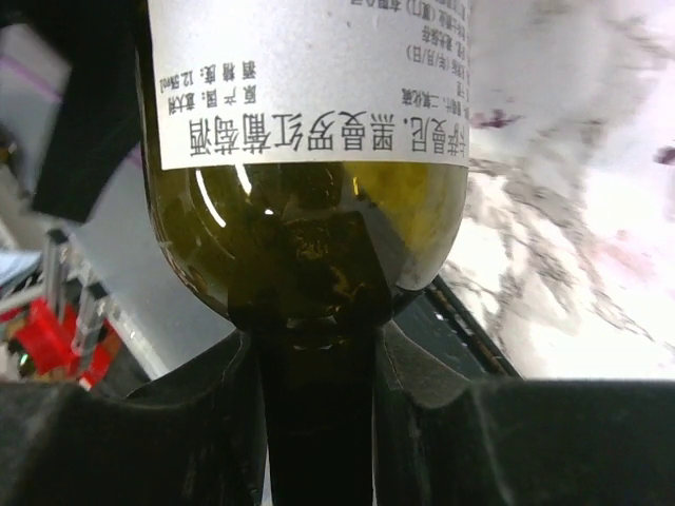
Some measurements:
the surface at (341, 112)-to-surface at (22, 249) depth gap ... 174.7 cm
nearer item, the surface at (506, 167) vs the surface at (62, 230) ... The surface at (506, 167)
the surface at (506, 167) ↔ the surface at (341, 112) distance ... 18.1 cm
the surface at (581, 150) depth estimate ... 20.3 cm
